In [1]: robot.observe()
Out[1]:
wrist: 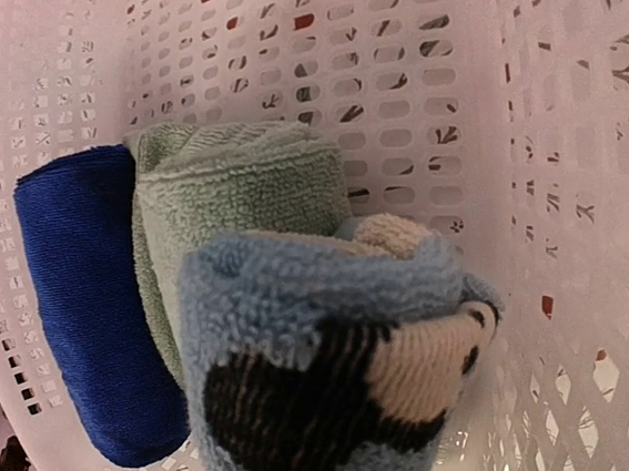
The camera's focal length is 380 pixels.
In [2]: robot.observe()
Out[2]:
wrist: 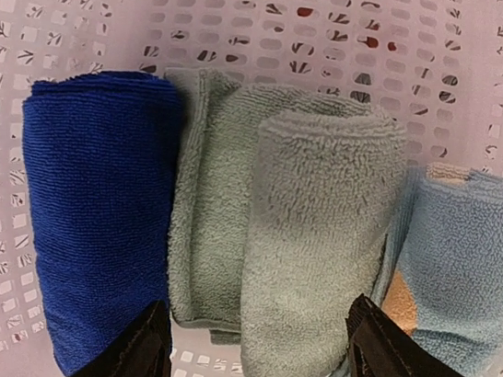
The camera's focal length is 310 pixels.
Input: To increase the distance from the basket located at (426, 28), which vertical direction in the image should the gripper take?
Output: Down
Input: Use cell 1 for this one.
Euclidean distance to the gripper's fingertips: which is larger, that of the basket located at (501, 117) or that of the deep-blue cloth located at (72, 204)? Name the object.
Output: The deep-blue cloth
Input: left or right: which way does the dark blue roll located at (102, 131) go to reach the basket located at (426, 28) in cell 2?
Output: Right
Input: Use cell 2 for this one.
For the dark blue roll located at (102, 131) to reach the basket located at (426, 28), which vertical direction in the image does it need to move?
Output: Up
